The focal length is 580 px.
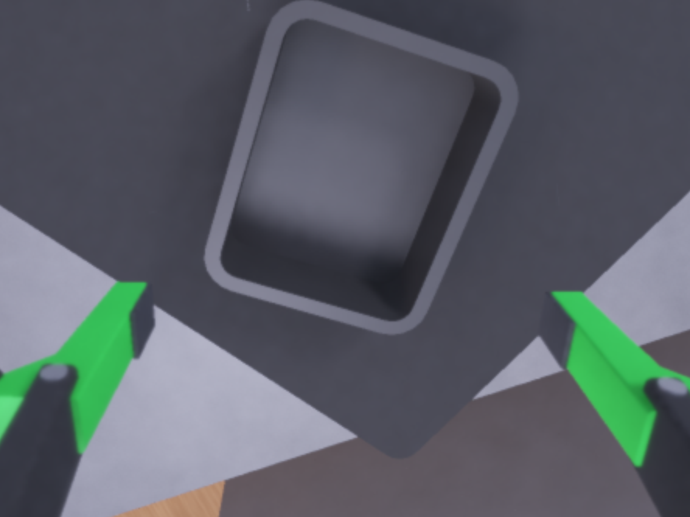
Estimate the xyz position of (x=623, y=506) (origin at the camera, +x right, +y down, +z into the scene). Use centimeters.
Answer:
(29.3, 26.1, 65.3)

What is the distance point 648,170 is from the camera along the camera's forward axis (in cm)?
29.7

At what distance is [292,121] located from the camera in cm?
27.3

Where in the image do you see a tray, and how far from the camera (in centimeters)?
(355,166), 28.4 centimeters

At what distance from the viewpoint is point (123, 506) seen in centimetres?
36.5

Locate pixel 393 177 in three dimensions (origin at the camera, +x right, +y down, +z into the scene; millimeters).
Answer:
(24, -40, 288)

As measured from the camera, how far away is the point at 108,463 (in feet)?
1.153

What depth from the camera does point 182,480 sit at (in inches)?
14.16

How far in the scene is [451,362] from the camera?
13.22 inches

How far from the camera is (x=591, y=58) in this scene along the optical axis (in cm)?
27.4

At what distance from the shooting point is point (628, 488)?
0.669 meters
